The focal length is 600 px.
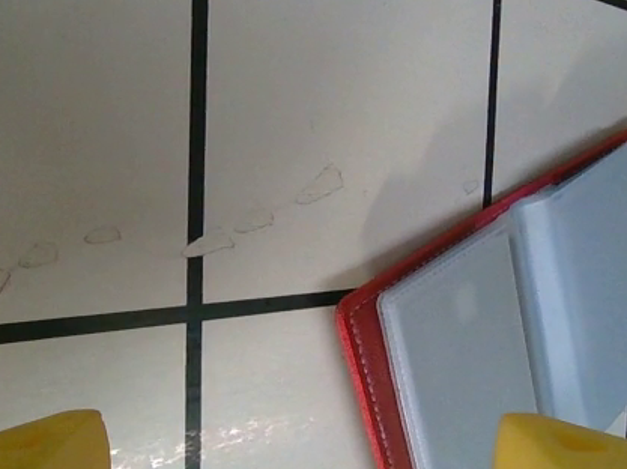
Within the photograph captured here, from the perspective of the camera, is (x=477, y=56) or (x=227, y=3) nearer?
(x=227, y=3)

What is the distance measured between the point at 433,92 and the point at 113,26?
0.092m

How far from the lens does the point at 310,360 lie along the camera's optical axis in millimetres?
155

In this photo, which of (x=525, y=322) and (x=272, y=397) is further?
(x=525, y=322)

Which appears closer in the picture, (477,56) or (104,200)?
(104,200)

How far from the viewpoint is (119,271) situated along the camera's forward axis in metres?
0.123

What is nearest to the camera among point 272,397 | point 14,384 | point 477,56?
point 14,384

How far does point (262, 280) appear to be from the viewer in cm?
14.4

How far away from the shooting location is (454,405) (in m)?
0.174

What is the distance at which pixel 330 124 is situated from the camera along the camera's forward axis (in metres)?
0.151

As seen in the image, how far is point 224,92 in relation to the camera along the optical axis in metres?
0.134

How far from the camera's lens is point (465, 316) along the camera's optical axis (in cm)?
17.3

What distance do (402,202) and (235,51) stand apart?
0.209ft

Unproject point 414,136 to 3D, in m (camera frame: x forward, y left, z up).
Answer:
(0.169, -0.028, 0.028)

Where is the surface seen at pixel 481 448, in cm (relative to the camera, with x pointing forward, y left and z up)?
(18.3, -5.1, -6.5)

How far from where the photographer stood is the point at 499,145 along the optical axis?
0.191m

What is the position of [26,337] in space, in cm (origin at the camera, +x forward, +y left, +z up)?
(11.4, 5.6, -2.0)

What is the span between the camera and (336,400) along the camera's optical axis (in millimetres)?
161

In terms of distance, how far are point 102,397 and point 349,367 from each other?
0.218 feet

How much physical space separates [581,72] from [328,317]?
133mm

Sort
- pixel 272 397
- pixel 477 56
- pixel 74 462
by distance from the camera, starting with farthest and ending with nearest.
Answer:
pixel 477 56
pixel 272 397
pixel 74 462

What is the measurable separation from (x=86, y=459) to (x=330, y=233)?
0.085 metres

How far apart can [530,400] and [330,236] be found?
0.095 m
